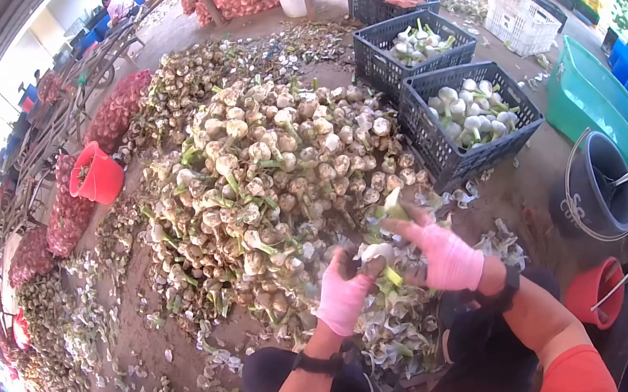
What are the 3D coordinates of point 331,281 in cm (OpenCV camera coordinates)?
(2.3, 11.5, 32.2)

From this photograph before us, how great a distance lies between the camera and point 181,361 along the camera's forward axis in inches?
26.09

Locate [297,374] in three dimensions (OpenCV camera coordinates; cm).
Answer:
(-2.4, 23.3, 26.4)

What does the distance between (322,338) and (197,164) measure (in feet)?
2.120

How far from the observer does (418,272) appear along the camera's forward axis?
0.991 feet

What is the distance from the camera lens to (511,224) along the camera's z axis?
644 mm

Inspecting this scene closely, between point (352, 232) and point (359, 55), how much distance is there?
66.3cm

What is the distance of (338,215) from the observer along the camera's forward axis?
2.493 ft

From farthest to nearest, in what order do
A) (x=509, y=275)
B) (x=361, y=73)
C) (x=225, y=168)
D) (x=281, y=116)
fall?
(x=361, y=73), (x=281, y=116), (x=225, y=168), (x=509, y=275)

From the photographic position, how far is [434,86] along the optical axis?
2.235 feet

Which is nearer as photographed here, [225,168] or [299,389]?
[299,389]

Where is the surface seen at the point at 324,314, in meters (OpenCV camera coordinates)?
(0.013, 0.150, 0.292)

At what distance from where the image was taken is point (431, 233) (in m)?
0.295

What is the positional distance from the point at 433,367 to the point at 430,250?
53.0 centimetres

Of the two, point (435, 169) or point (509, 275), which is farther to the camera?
point (435, 169)

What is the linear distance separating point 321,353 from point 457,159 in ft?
1.731

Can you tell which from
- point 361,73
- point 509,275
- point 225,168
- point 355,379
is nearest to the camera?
point 509,275

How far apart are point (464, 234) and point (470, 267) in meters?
0.498

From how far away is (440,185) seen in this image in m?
0.697

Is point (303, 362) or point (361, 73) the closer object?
point (303, 362)

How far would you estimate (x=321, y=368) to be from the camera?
0.259 meters

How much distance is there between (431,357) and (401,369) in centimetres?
10.0

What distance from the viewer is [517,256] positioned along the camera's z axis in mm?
574
